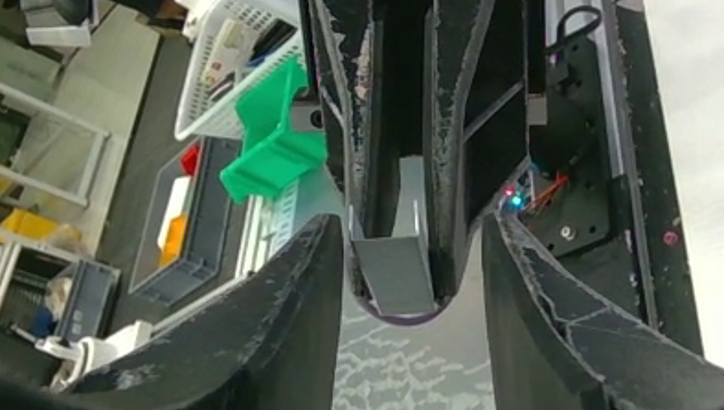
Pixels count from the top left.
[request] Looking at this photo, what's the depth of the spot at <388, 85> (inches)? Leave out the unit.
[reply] 7.6
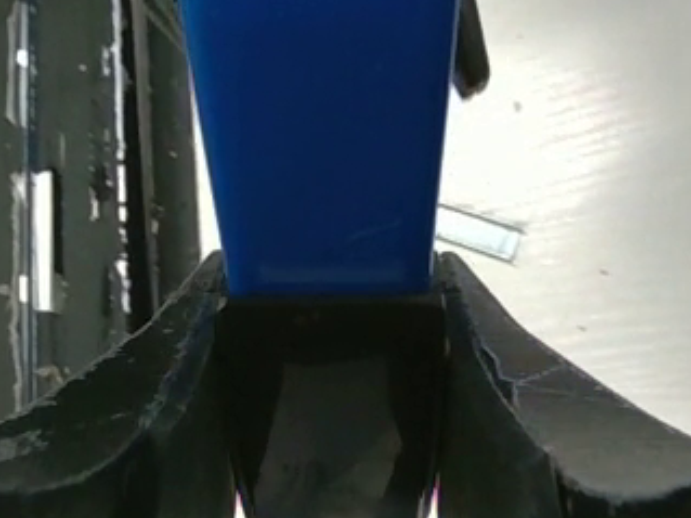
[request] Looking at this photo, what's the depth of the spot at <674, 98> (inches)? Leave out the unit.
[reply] 12.6
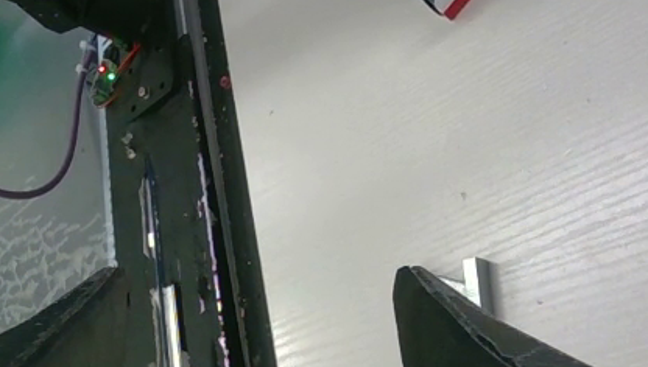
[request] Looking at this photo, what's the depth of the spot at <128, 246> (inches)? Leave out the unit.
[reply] 21.5
